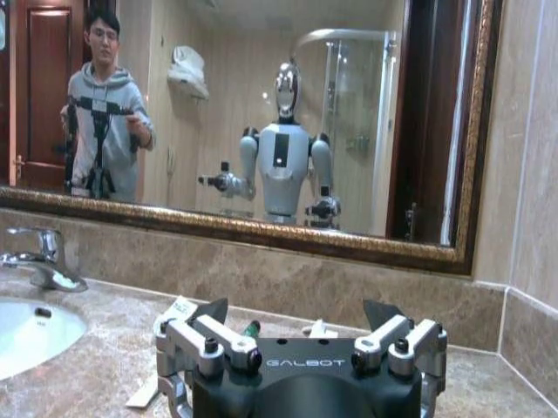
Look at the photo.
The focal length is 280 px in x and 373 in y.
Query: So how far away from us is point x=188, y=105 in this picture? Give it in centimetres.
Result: 215.5 cm
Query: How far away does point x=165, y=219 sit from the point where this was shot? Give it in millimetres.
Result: 763 mm
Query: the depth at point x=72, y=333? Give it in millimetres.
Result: 571 mm
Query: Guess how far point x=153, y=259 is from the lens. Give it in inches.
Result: 30.8 in
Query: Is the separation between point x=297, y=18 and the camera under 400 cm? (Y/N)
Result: Y
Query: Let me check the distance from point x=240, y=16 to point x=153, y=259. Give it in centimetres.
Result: 189.1 cm
